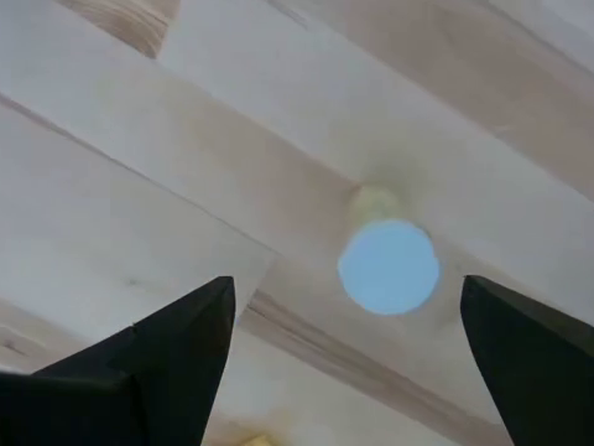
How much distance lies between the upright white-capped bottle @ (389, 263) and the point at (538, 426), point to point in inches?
1.9
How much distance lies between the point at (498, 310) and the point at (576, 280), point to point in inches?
4.3
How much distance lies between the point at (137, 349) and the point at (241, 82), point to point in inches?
4.5
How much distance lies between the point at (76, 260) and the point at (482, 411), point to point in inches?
8.2
